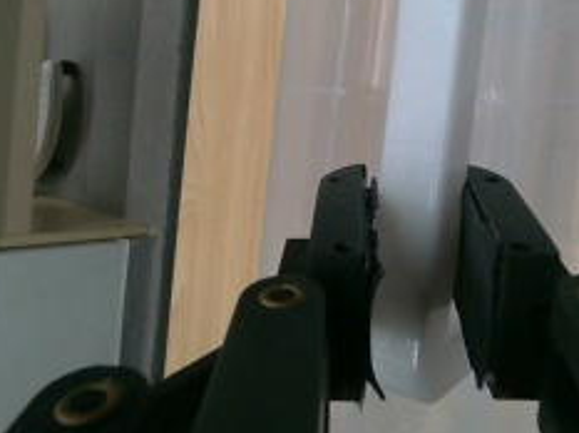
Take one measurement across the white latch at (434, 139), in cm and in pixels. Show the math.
Actual size: about 1.8 cm
Edge pixels: (383, 136), (468, 142)
Size in the image = sqrt((468 - 383)^2 + (142 - 136)^2) = 85 px
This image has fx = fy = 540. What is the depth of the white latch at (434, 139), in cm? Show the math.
Depth = focal length * actual size / size in the image = 540 * 1.8 / 85 = 11.4 cm
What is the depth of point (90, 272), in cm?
140.3
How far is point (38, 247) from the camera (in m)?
1.30
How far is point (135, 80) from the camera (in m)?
1.59
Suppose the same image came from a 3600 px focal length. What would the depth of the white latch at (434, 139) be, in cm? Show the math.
Depth = focal length * actual size / size in the image = 3600 * 1.8 / 85 = 76.2 cm
